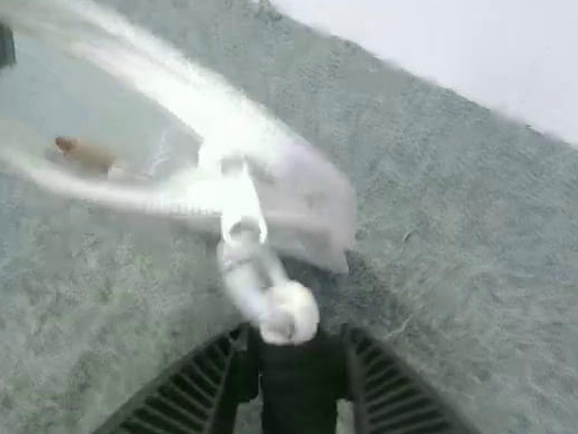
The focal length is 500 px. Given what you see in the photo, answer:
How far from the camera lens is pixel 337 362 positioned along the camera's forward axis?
0.12 metres

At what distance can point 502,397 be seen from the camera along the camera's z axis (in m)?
0.25

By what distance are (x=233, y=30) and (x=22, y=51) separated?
0.17 meters

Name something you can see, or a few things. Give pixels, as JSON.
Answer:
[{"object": "pouch", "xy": [178, 90]}]

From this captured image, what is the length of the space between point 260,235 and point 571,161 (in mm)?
318

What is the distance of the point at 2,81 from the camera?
1.268ft

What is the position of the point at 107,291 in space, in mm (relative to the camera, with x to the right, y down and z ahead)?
(-102, 42, 284)

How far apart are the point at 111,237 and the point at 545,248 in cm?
26.6

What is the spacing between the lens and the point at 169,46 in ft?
1.38

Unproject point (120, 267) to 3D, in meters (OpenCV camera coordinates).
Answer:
(-0.097, 0.029, 0.293)

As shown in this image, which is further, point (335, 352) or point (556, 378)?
point (556, 378)

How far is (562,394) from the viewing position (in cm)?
25.2

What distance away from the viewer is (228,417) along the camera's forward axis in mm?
106

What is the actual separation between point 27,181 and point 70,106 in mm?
73

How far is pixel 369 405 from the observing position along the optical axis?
0.10 meters

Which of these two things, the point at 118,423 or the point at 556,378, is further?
the point at 556,378

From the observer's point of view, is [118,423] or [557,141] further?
[557,141]

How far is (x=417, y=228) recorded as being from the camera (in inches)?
12.38
